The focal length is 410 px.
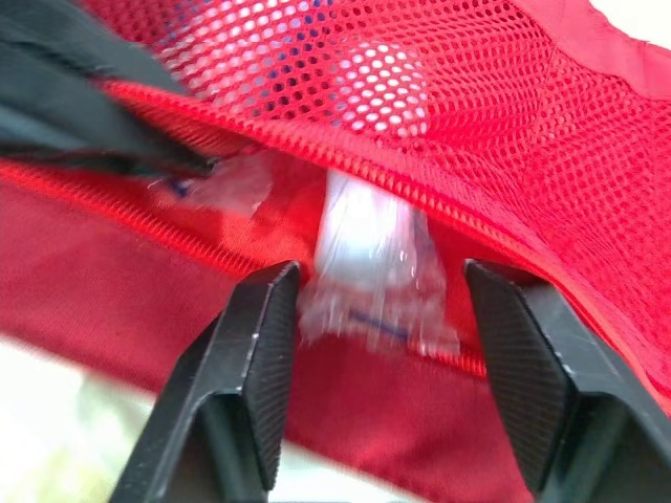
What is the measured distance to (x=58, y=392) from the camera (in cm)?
9.5

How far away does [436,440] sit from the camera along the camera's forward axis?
0.336ft

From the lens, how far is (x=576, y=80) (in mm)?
149

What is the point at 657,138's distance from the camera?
0.150 metres

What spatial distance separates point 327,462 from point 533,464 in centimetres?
4.9

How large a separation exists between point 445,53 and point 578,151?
0.059 metres

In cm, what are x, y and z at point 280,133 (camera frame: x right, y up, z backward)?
(-0.9, 1.9, -6.6)

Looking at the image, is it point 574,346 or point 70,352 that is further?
point 70,352

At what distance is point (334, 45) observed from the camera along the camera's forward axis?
0.110 meters

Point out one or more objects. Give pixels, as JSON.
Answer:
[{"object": "clear plastic packet", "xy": [367, 263]}]

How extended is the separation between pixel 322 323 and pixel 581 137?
0.374ft

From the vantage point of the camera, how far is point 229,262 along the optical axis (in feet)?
0.339

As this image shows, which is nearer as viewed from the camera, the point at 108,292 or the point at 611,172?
the point at 108,292

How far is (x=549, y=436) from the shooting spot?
0.063 m

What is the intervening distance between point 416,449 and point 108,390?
0.077m

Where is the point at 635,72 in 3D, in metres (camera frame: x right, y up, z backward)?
(0.119, 0.071, -0.159)

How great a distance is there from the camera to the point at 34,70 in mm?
67

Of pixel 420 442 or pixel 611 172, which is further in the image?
pixel 611 172
